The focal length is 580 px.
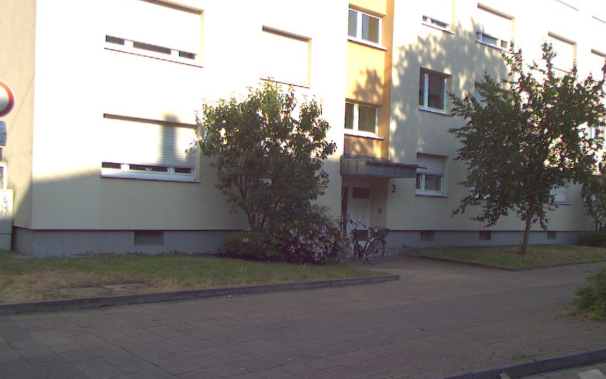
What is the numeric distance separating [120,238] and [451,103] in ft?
41.8

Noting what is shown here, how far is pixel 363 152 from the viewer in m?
18.3

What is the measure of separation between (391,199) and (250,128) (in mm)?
7404

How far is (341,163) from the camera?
56.5 feet

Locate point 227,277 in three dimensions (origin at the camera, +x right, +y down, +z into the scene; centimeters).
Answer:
(-130, 146, 977)

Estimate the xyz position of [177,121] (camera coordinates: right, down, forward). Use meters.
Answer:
(-3.08, -1.58, 14.01)

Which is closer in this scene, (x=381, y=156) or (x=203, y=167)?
(x=203, y=167)

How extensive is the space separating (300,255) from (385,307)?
4.86 metres

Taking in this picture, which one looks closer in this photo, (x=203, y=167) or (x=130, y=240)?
(x=130, y=240)

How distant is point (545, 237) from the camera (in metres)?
24.8

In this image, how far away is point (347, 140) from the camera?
1787 cm

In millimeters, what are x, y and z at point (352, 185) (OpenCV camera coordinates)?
(1577, -120, 18567)

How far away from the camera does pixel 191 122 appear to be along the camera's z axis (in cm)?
1409

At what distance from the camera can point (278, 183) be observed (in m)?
13.3

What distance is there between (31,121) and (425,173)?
12.8m

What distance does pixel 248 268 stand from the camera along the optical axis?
36.4 ft

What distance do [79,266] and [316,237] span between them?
510cm

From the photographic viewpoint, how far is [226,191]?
1462 cm

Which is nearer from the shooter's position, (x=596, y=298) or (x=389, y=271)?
(x=596, y=298)

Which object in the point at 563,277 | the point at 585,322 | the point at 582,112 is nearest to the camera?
the point at 585,322

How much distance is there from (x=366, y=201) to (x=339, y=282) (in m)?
8.36

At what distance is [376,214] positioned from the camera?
18979 mm

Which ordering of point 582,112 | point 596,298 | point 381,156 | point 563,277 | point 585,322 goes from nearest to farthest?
point 585,322, point 596,298, point 563,277, point 582,112, point 381,156
